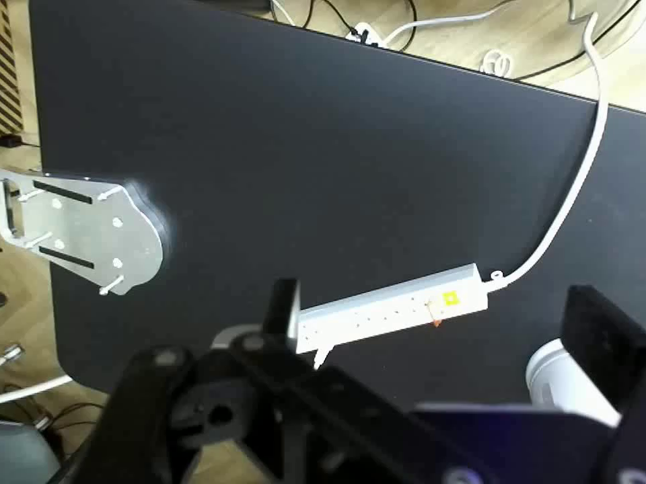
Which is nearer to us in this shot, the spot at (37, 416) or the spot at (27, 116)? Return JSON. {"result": "spot at (27, 116)"}
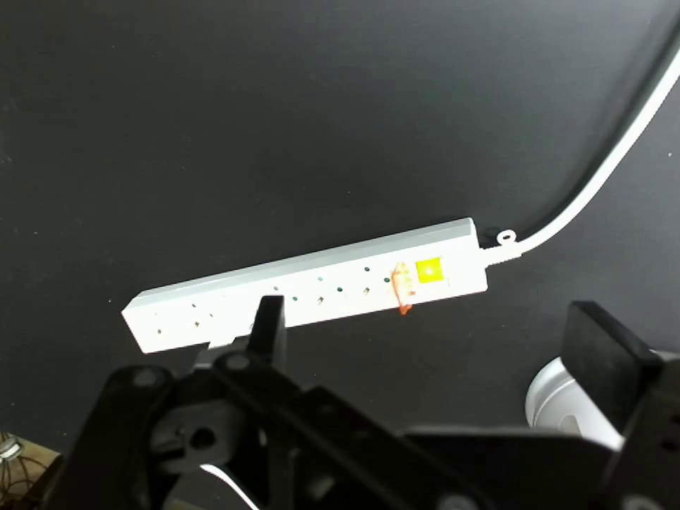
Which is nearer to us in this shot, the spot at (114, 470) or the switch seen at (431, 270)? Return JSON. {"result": "spot at (114, 470)"}
